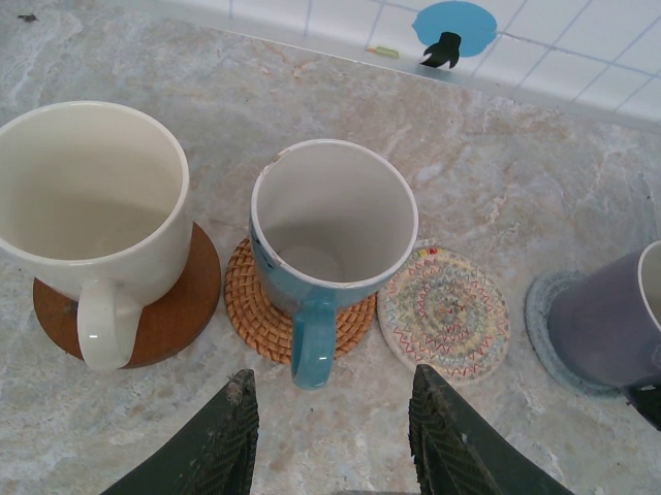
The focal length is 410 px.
After the white mug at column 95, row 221 and the blue cup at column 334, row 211 trade places, the blue cup ends up on which side of where it started in the image, right or left? Answer: left
If a robot mixed up left and right and fetched what it thought was the left one of the white mug and the blue cup in this image, which would it bring, the blue cup or the white mug? Answer: the blue cup
Which way should the camera turn, left or right, for the multicoloured woven coaster at column 444, row 319 to leave the frame before whatever is at the centre of the current view does? Answer: left
